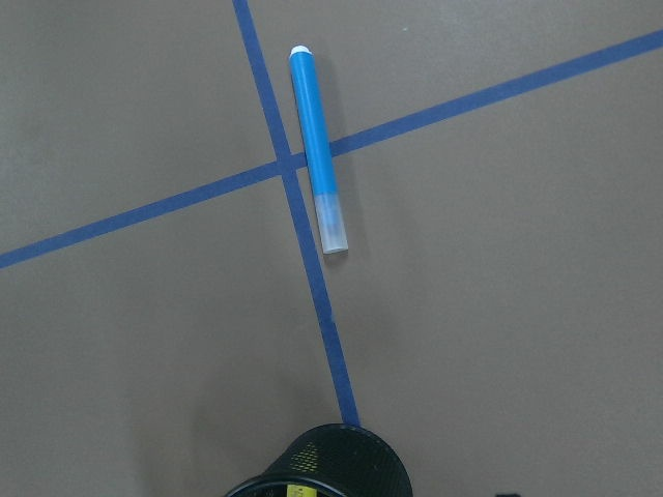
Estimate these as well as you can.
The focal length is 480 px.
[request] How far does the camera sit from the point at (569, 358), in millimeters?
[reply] Close to 264 mm.
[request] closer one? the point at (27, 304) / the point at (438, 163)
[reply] Closer: the point at (438, 163)
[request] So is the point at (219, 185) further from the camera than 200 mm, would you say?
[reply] Yes.
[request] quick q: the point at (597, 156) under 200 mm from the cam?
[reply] No.
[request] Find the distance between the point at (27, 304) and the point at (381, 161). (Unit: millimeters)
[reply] Best guess: 270 mm.
